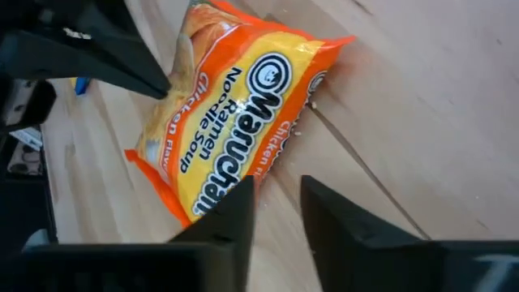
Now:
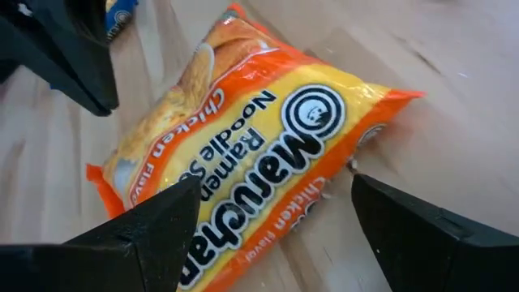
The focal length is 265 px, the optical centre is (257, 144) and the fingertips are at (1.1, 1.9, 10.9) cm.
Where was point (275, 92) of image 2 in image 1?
[240, 66]
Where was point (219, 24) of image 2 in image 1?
[190, 12]
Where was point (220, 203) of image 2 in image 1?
[217, 158]
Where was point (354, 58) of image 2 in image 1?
[305, 14]
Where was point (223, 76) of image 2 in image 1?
[202, 61]
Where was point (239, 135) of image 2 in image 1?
[223, 105]
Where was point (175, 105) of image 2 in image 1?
[175, 90]
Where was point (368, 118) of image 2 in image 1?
[310, 70]
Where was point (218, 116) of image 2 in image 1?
[208, 94]
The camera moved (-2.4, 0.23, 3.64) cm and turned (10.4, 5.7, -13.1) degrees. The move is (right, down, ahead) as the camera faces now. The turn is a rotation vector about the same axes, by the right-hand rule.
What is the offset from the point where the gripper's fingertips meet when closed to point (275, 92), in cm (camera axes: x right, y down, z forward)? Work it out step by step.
In image 1: (240, 66)
Lens distortion: small
Corrected for the turn = (240, 66) rotated by (-10.4, -5.7, 13.1) degrees = (227, 111)
Disparity in x = 227 - 275 = -48 px
Pixels from centre = 227 - 257 = -30 px
Depth = (focal length · move right - pixels from centre · move ahead) / disparity = (265 · (-2.4) - (-30) · 3.64) / (-48) = (-636 - (-109.2)) / (-48) = -526.8 / (-48) = 11.0 cm
Right of the camera = (x - centre x) · depth / focal length = (275 - 257) · 11.0 / 265 = 0.7 cm
Down from the camera = (y - centre y) · depth / focal length = (92 - 144) · 11.0 / 265 = -2.2 cm
From the fingertips = (right, down, depth) - fingertips = (0.7, -2.2, 11.0) - (1.1, 1.9, 10.9) = (-0.4, -4.1, 0.1) cm
If I closed now, would that point be between the fingertips? no
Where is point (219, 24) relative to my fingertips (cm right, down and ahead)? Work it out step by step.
In image 1: (190, 12)
Lens distortion: small
Corrected for the turn = (190, 12) rotated by (-10.4, -5.7, 13.1) degrees = (193, 51)
Disparity in y = 51 - 24 = 27 px
Pixels from centre = 51 - 144 = -93 px
Depth = (focal length · move down - pixels from centre · move ahead) / disparity = (265 · 0.23 - (-93) · 3.64) / 27 = (60.95 - (-338.52)) / 27 = 399.47 / 27 = 14.8 cm
Right of the camera = (x - centre x) · depth / focal length = (219 - 257) · 14.8 / 265 = -2.1 cm
Down from the camera = (y - centre y) · depth / focal length = (24 - 144) · 14.8 / 265 = -6.7 cm
From the fingertips = (right, down, depth) - fingertips = (-2.1, -6.7, 14.8) - (1.1, 1.9, 10.9) = (-3.2, -8.6, 3.9) cm
If I closed now, would that point be between the fingertips? no
